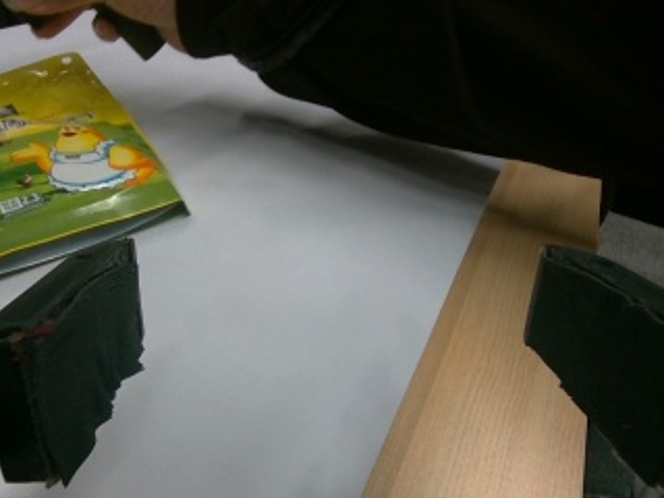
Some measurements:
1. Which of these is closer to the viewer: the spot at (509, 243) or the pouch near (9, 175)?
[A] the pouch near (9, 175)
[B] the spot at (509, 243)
[A]
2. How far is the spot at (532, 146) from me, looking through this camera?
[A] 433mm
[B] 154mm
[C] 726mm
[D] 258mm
[D]
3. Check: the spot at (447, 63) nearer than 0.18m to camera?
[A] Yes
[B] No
[B]
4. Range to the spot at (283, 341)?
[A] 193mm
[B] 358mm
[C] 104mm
[A]
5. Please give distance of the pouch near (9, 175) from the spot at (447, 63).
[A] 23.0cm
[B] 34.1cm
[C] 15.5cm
[A]
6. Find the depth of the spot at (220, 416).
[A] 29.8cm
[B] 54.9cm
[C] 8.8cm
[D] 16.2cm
[D]
